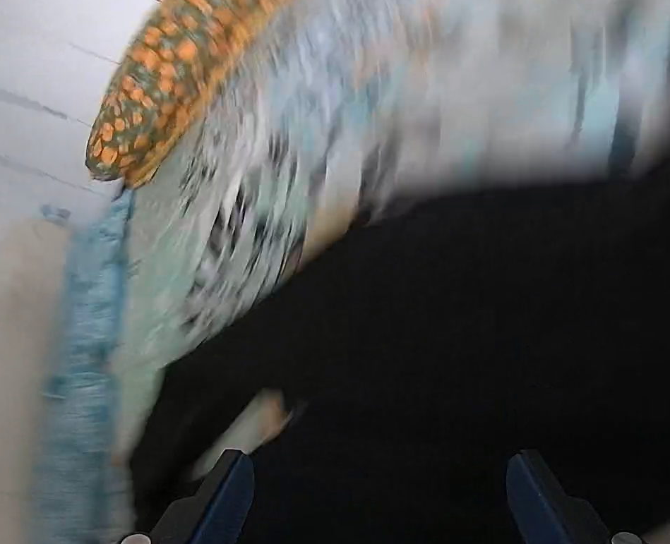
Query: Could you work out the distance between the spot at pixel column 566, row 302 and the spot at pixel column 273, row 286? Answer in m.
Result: 0.31 m
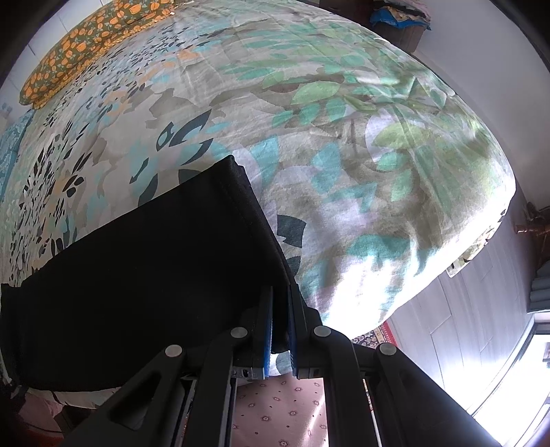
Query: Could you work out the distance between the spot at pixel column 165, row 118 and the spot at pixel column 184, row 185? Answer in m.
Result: 0.13 m
